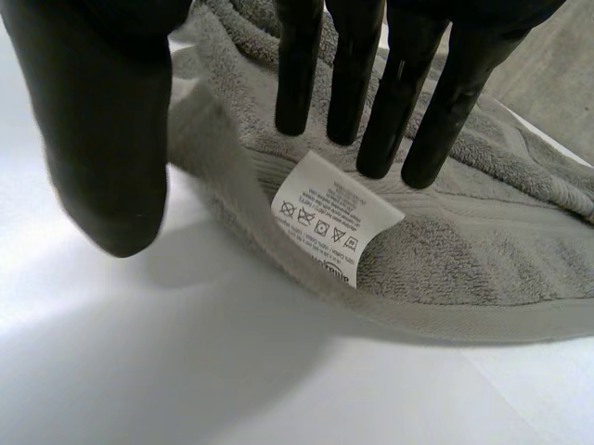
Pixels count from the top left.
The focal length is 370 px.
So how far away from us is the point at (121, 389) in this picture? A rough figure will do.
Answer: 0.13 m
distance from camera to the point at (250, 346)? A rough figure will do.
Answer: 0.15 m
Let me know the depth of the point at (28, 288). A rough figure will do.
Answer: 0.14 m
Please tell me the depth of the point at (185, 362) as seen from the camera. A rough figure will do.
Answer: 0.14 m
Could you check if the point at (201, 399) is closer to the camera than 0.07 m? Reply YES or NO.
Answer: NO
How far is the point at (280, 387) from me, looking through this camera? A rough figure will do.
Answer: 0.15 m
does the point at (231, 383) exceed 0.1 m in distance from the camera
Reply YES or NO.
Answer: YES
